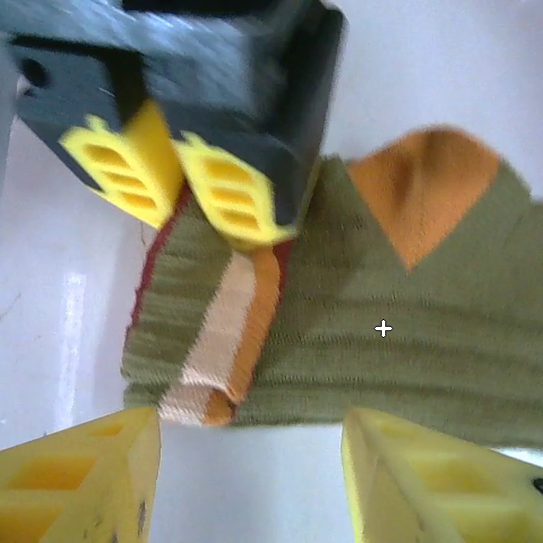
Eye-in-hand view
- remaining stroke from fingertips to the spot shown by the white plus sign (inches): 2
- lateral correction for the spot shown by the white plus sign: right
